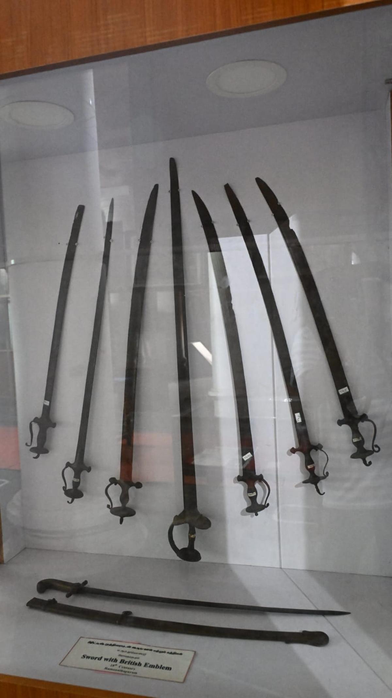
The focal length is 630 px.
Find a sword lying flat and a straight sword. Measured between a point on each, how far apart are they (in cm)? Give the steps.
Sword lying flat: pixel (175, 602), depth ≈ 165.1 cm
Straight sword: pixel (184, 387), depth ≈ 173.8 cm
Difference in the image plane ≈ 55.7 cm
Depth difference = 173.8 - 165.1 = 8.7 cm
Total distance = √(difference in the image plane² + depth difference²) = √(55.7² + 8.7²) = 56.4 cm
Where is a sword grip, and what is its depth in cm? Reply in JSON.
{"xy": [360, 438], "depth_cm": 161.3}
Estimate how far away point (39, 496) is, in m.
1.903
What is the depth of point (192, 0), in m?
1.339
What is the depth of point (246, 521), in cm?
174.1
